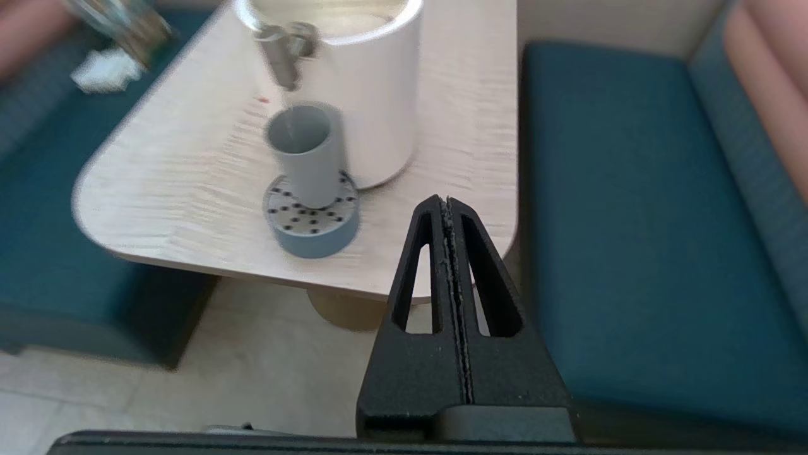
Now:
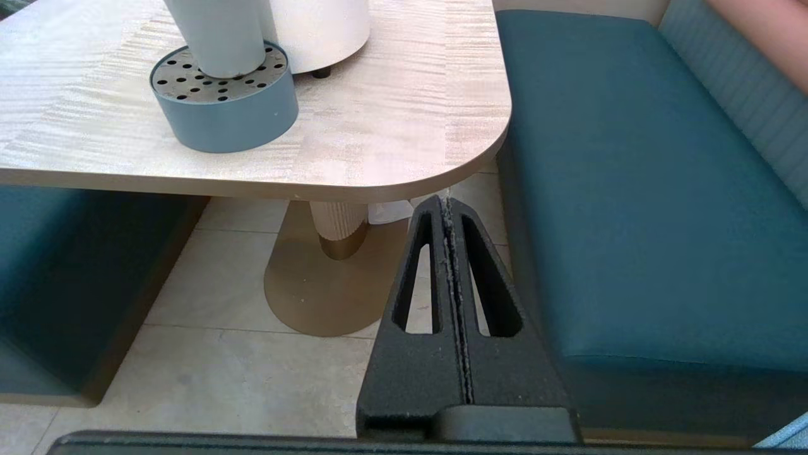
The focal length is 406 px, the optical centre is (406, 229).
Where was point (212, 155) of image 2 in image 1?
[303, 260]
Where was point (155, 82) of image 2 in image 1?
[267, 211]
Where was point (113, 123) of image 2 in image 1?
[232, 222]
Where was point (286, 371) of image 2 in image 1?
[323, 357]
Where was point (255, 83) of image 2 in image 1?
[335, 216]
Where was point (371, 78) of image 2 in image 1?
[414, 189]
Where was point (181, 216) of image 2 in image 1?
hidden
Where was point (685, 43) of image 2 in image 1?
[707, 91]
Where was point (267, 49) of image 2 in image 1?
[342, 180]
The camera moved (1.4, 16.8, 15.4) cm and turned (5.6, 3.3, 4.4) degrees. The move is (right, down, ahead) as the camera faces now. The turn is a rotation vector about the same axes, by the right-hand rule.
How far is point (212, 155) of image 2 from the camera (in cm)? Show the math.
Match in image 1: (303, 260)
Lens distortion: small
With the camera's turn undone = (303, 260) rotated by (-5.6, -3.3, -4.4) degrees = (280, 310)
Disparity in y = 310 - 155 = 155 px
Pixels from centre = 310 - 229 = 81 px
Depth = (focal length × move down - pixels from centre × move ahead) / disparity = (406 × 16.8 - 81 × 15.4) / 155 = (6820.8 - 1247.4) / 155 = 5573.4 / 155 = 36.0 cm
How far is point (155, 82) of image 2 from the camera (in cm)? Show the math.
Match in image 1: (267, 211)
Lens distortion: small
With the camera's turn undone = (267, 211) rotated by (-5.6, -3.3, -4.4) degrees = (241, 263)
Disparity in y = 263 - 82 = 181 px
Pixels from centre = 263 - 229 = 34 px
Depth = (focal length × move down - pixels from centre × move ahead) / disparity = (406 × 16.8 - 34 × 15.4) / 181 = (6820.8 - 523.6) / 181 = 6297.2 / 181 = 34.8 cm
